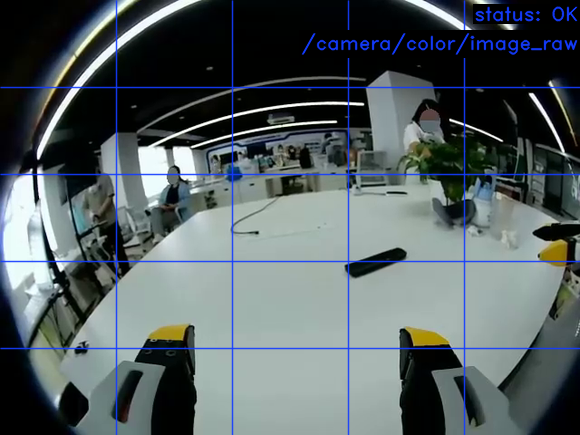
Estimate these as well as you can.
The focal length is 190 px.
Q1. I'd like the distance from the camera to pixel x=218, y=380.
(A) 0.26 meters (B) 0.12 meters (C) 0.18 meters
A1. C

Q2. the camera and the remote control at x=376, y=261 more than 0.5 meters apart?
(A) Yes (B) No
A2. B

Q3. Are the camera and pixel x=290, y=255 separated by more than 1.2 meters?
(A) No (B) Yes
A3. A

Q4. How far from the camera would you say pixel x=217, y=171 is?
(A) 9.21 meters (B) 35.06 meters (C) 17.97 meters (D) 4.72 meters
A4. D

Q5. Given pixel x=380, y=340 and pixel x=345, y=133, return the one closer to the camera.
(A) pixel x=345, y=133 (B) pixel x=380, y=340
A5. B

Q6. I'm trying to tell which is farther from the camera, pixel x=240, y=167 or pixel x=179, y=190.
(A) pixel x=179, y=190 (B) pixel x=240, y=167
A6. B

